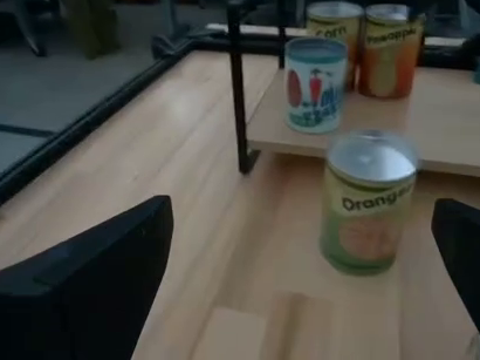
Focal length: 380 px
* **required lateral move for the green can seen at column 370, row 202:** right
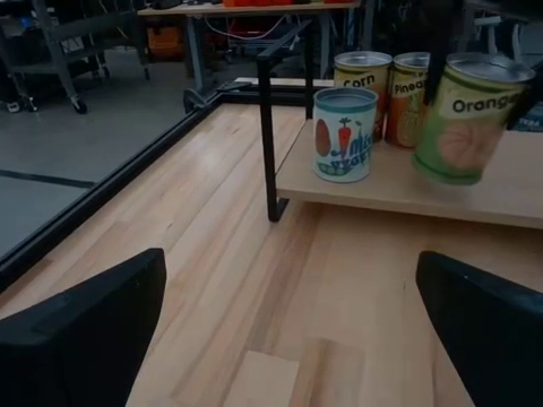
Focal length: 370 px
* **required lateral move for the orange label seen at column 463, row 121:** right
